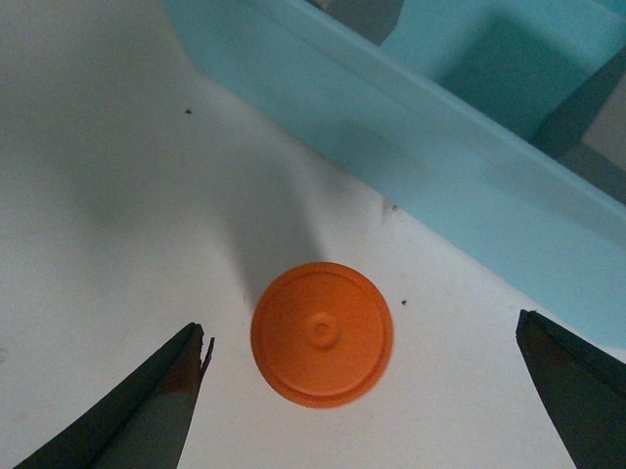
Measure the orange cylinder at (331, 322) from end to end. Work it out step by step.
Real size ≈ 4.5 cm
Edge pixels: (280, 393), (364, 277)
Size in pixels = √((364 - 280)² + (393 - 277)²) = 143 px
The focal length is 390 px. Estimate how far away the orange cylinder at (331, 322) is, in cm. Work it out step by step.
Depth = focal length · real size / size in pixels = 390 · 4.5 / 143 = 12.3 cm
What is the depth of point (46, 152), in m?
0.220
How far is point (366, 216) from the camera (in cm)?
22.2
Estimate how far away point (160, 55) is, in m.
0.245
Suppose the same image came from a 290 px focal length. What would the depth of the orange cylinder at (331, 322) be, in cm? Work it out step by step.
Depth = focal length · real size / size in pixels = 290 · 4.5 / 143 = 9.1 cm
